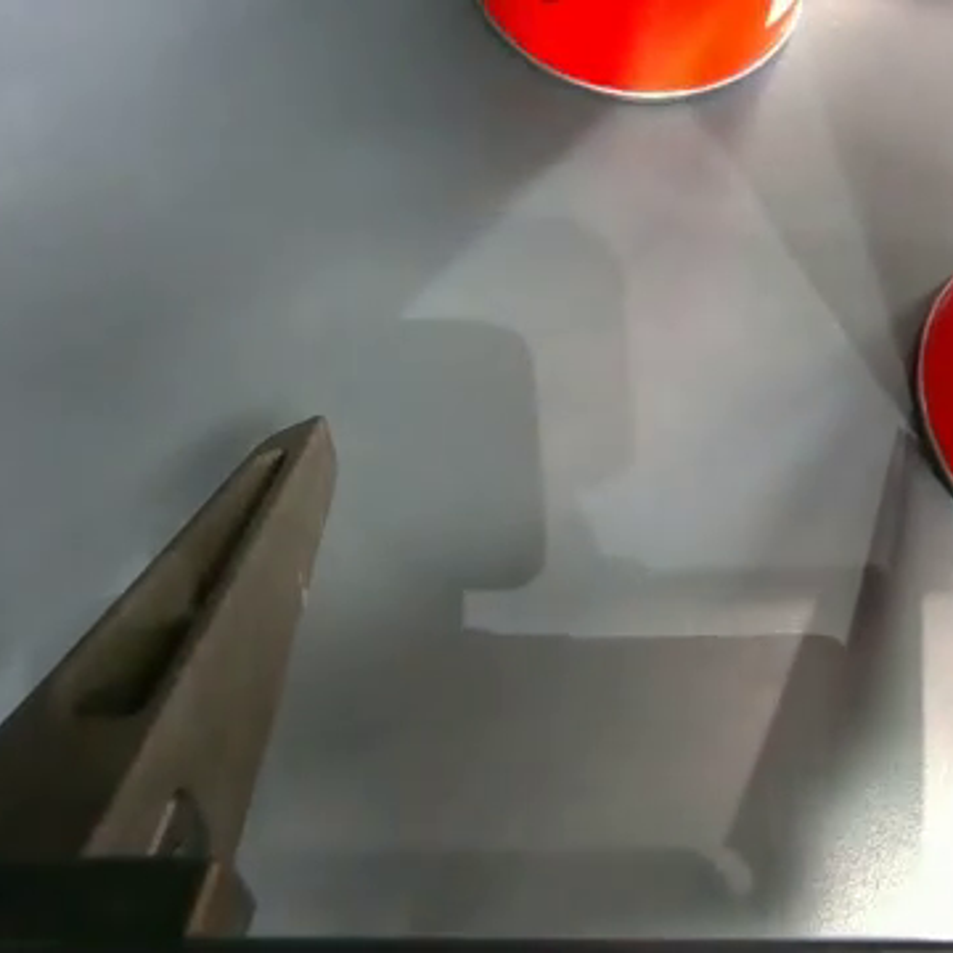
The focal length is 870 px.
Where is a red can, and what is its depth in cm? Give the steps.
Position in the image: (631, 48)
Endpoints: (520, 50), (776, 50)
Size in pixels = 776 - 520 = 256 px
True size ≈ 4.9 cm
Depth = focal length * true size / size in pixels = 870 * 4.9 / 256 = 16.7 cm
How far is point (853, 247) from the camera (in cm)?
15.9
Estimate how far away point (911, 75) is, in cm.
17.2
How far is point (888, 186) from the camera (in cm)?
16.3
